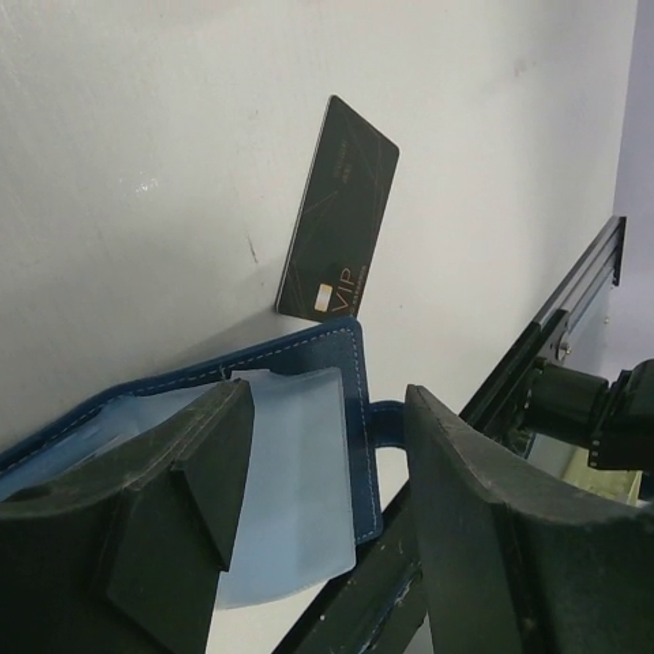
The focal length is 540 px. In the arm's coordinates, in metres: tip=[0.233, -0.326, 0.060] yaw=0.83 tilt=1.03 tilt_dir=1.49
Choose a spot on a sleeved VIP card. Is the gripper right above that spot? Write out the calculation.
Sleeved VIP card: at (346, 191)
Spot straight below the gripper: (287, 376)
Offset right in the image ≈ 0.074 m
Offset up in the image ≈ 0.047 m
Image right, in the arm's axes = (cos(yaw), sin(yaw)) = (cos(0.83), sin(0.83)) = (0.675, 0.738)
Image up, in the arm's axes = (-sin(yaw), cos(yaw)) = (-0.738, 0.675)
Move = offset right × image right + offset up × image up = 0.074 × (0.675, 0.738) + 0.047 × (-0.738, 0.675) = (0.015, 0.086) m
New position = tip + move = (0.233, -0.326) + (0.015, 0.086) = (0.248, -0.240) m
Length of the move = √(0.015² + 0.086²) = 0.087 m
Lined up (within 0.02 m)? 0.087 ≥ 0.02, so no
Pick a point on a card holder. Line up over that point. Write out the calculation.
Card holder: at (331, 344)
Spot straight below the gripper: (287, 376)
Offset right in the image ≈ 0.023 m
Offset up in the image ≈ 0.003 m
Image right, in the arm's axes = (cos(yaw), sin(yaw)) = (cos(0.83), sin(0.83)) = (0.675, 0.738)
Image up, in the arm's axes = (-sin(yaw), cos(yaw)) = (-0.738, 0.675)
Move = offset right × image right + offset up × image up = 0.023 × (0.675, 0.738) + 0.003 × (-0.738, 0.675) = (0.013, 0.019) m
New position = tip + move = (0.233, -0.326) + (0.013, 0.019) = (0.246, -0.307) m
Length of the move = √(0.013² + 0.019²) = 0.023 m
Already lined up (within 0.02 m)? 0.023 ≥ 0.02, so no
